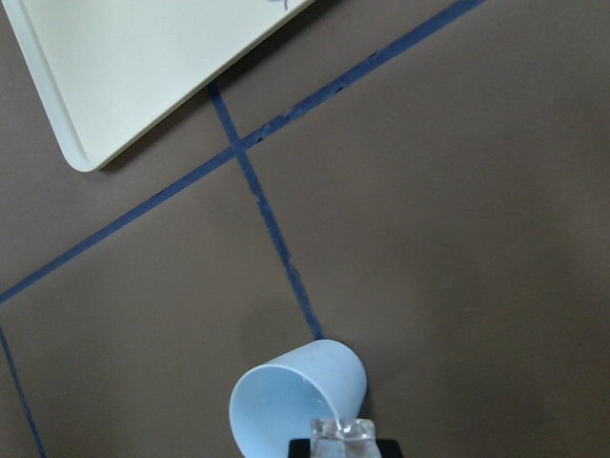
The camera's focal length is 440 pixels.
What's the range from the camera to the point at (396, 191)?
approx. 30.9cm
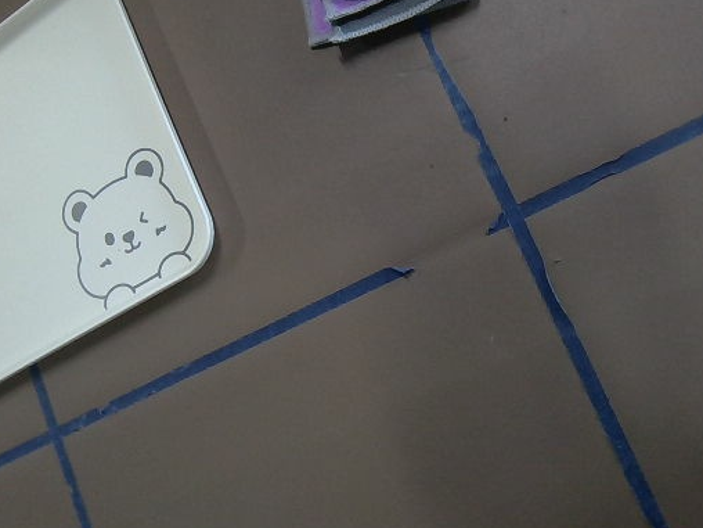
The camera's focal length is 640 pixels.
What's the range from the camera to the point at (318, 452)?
approx. 43.8cm
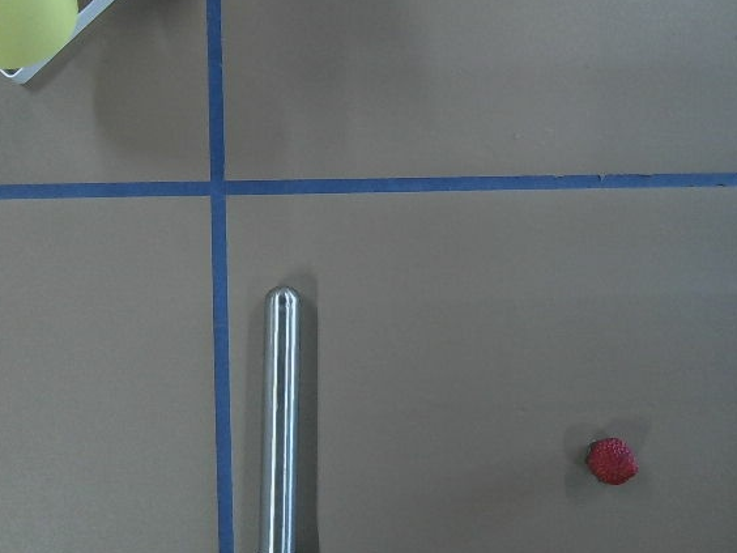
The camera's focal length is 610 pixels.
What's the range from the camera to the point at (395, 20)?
approx. 41.7cm
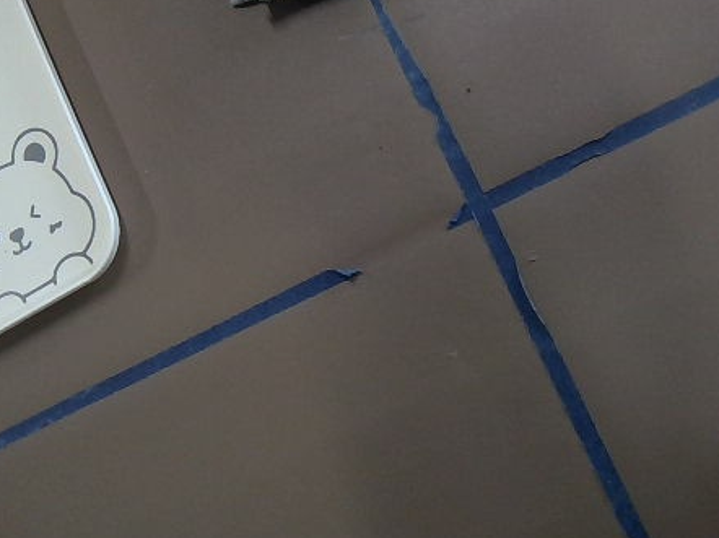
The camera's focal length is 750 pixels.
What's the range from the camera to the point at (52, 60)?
approx. 46.3cm
